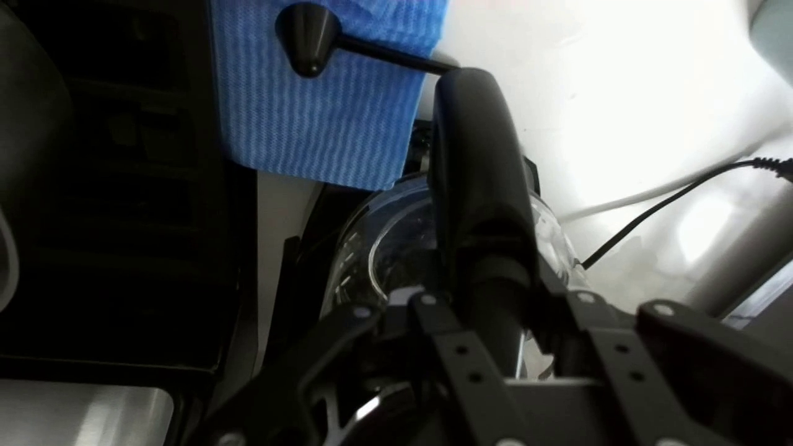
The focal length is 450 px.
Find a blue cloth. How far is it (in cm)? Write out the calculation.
Position in the image: (316, 131)
Endpoints: (218, 95), (419, 95)
Span in pixels = 419 − 218 = 201 px
Real span ≈ 11.8 cm
Distance from the camera = focal length × real span / span in pixels = 450 × 11.8 / 201 = 26.4 cm
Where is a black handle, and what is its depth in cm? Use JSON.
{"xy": [480, 148], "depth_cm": 16.5}
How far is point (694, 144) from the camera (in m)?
0.33
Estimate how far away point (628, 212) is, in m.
0.37
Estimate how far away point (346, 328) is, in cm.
11.1
